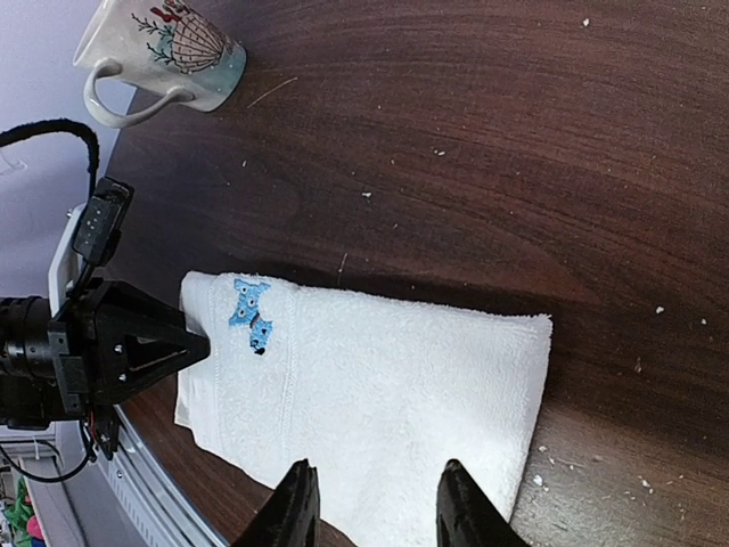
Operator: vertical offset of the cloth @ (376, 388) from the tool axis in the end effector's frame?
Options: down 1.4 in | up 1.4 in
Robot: down 1.4 in
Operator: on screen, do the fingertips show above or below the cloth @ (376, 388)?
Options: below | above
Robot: below
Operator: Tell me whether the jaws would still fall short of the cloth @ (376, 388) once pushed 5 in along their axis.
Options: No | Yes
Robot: No
